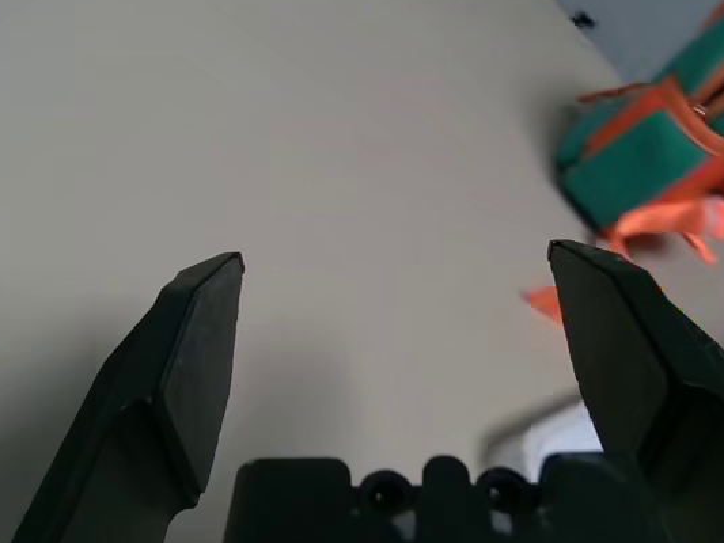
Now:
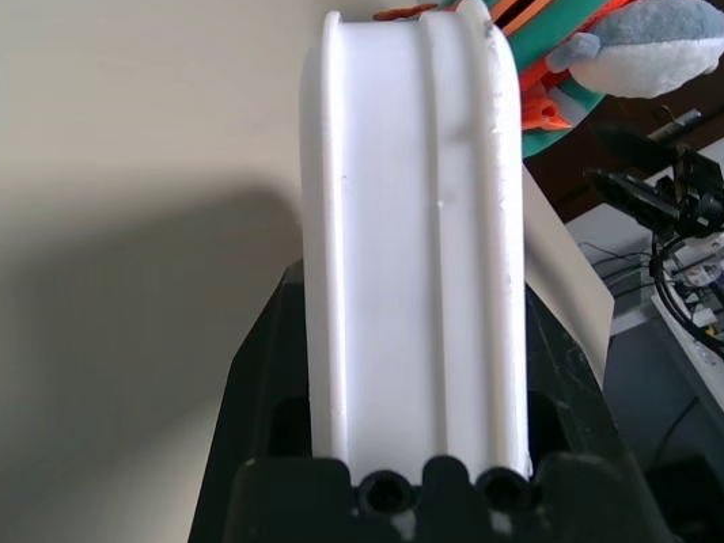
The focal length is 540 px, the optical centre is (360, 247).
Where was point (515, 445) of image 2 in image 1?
moved
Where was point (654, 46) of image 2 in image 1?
out of view
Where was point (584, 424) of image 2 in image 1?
on the gripper
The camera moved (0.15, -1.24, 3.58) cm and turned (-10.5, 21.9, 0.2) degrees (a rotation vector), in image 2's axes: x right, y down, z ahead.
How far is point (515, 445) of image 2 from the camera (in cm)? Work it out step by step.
Same point in image 1: it moved, so can't triangulate
Depth ≈ 6.8 cm
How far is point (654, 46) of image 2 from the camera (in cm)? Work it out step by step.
Same point in image 1: out of view, so can't triangulate
Depth ≈ 33.3 cm
